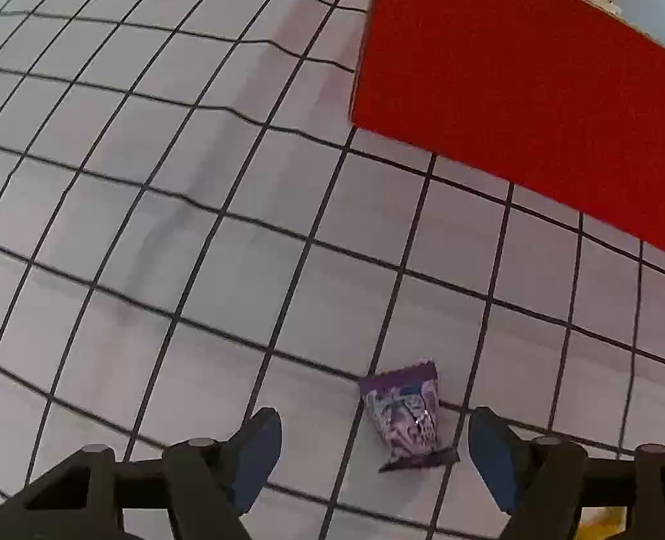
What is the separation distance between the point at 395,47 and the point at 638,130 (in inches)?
3.65

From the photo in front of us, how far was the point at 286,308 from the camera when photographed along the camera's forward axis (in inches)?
7.19

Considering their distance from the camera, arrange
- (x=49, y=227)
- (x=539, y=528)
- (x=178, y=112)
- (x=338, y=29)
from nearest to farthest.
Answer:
(x=539, y=528) → (x=49, y=227) → (x=178, y=112) → (x=338, y=29)

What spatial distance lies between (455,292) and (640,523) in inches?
5.43

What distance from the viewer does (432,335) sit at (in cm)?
18.3

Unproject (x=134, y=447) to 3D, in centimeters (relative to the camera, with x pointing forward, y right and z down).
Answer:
(15.9, -7.4, 6.3)

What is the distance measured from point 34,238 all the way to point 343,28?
0.18 metres

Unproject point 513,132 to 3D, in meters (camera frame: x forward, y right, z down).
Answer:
(0.178, 0.071, -0.056)

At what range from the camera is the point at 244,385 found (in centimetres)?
17.1

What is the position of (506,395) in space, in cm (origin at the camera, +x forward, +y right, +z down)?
(17.7, 6.8, 4.9)

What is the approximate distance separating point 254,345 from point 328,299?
0.03 metres

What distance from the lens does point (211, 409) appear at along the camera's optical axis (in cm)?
16.7

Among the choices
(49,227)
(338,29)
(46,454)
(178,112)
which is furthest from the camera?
(338,29)

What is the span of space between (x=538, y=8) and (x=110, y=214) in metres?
0.18

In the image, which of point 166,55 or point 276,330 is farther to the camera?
point 166,55

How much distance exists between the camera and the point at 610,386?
0.18 metres

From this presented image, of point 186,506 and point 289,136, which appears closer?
point 186,506

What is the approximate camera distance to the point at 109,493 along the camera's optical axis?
0.07 meters

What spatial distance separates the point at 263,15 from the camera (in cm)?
23.8

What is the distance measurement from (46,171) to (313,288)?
0.456 ft

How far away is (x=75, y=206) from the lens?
0.19 meters

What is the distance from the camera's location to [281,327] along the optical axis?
0.18 meters

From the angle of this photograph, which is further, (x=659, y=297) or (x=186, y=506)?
(x=659, y=297)
